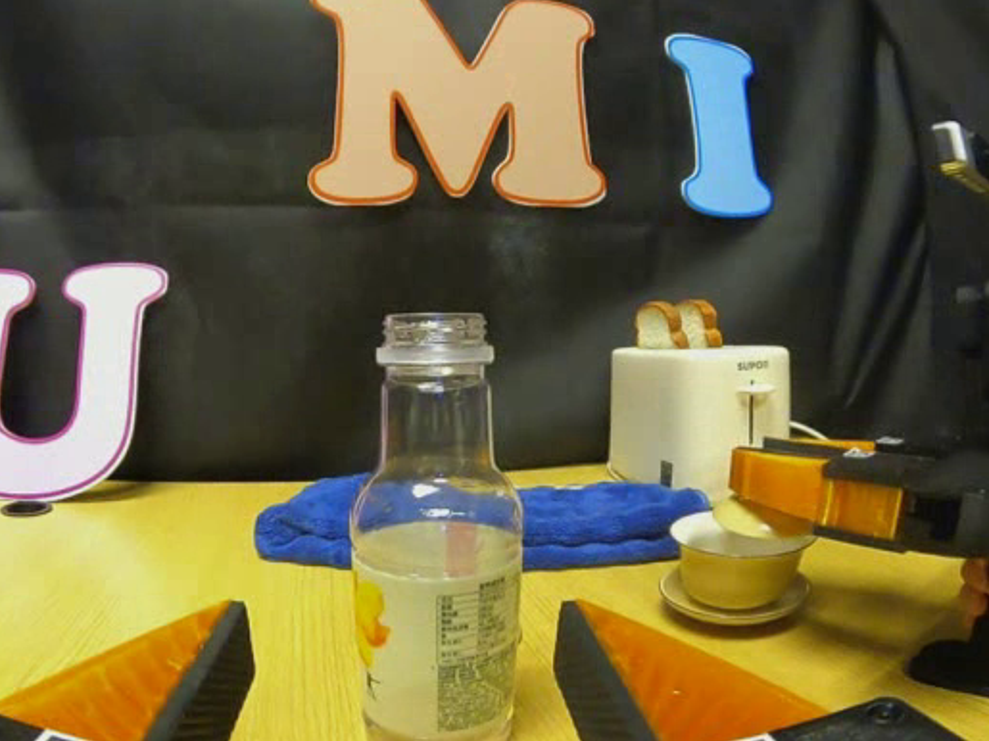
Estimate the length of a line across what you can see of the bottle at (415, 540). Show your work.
Physical size ≈ 5.3 cm
Opposite edges: (350, 540), (521, 540)
Size in the image = 521 − 350 = 171 px
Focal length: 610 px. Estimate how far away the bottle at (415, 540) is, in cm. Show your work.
Distance from the camera = focal length × physical size ÷ size in the image = 610 × 5.3 ÷ 171 = 18.9 cm
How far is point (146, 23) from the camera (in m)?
0.596
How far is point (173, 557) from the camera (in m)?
0.412
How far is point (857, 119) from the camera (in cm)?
72.8
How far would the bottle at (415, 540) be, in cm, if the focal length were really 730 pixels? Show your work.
Distance from the camera = focal length × physical size ÷ size in the image = 730 × 5.3 ÷ 171 = 22.6 cm
